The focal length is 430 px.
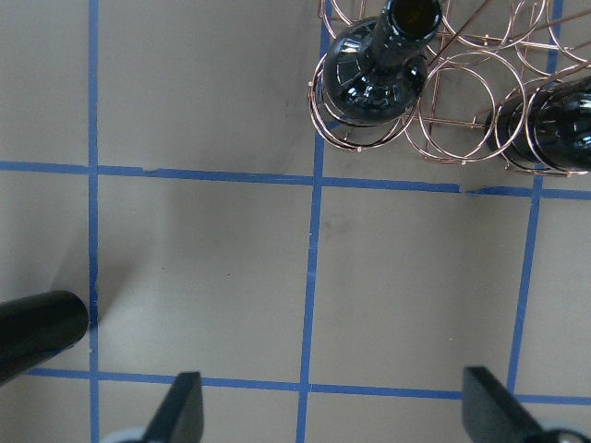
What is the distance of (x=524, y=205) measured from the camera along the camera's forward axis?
46.6 centimetres

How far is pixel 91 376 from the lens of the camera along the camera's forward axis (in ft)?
1.64

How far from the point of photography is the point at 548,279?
1.563ft

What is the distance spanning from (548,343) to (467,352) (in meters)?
0.09

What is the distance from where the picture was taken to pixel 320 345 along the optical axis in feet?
1.61

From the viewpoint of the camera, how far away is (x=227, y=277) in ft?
1.58

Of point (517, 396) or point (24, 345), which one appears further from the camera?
point (517, 396)

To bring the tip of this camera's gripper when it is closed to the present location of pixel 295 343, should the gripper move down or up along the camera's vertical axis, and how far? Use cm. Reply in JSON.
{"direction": "down", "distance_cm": 8.2}

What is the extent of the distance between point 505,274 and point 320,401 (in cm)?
25.5

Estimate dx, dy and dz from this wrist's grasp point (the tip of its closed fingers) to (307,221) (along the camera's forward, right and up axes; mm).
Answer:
(312, 0, 57)

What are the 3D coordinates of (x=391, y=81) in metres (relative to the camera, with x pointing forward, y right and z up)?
(0.275, 0.060, 0.089)

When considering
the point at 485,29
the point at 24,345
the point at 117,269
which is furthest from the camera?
the point at 117,269

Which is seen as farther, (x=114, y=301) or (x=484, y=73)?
(x=114, y=301)

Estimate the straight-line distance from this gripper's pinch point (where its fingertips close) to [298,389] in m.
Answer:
0.36

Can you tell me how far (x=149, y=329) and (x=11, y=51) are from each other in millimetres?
335

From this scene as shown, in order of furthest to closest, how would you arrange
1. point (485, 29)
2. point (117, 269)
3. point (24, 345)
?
1. point (117, 269)
2. point (485, 29)
3. point (24, 345)

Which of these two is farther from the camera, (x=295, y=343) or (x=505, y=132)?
(x=295, y=343)

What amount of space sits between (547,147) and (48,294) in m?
0.49

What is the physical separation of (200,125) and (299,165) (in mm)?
114

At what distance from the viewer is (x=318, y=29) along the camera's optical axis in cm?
44.5

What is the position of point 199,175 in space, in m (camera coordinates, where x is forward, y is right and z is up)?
(0.467, -0.107, 0.050)

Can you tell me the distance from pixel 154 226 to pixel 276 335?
183mm

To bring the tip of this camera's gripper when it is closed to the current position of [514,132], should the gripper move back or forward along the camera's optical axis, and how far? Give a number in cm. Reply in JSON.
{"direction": "forward", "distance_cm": 18.7}

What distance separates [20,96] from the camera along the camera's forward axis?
45.8 cm

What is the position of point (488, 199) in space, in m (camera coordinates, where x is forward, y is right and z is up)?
(0.466, 0.208, 0.024)

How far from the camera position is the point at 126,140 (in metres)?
0.46

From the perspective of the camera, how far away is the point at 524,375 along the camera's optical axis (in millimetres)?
492
